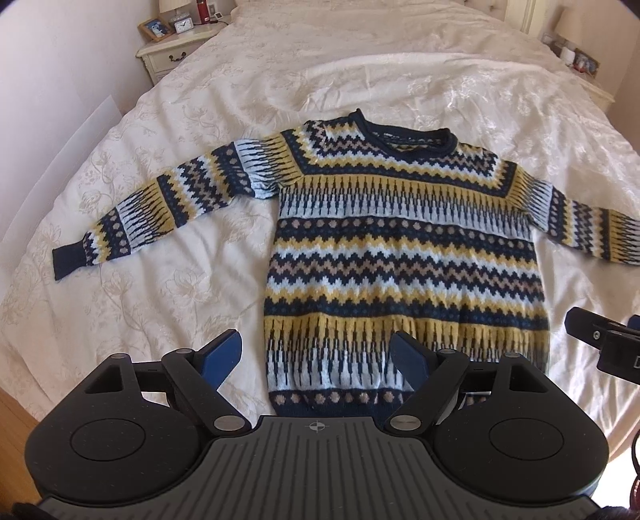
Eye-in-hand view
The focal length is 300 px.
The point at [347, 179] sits 45.1 centimetres from the camera.
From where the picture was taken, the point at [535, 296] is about 33.4 centimetres away.
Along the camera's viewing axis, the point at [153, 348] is 32.5 centimetres out.
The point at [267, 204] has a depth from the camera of 43.5 centimetres.
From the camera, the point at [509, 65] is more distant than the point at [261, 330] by 36.4 centimetres.
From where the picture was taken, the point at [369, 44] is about 78.3 centimetres away.
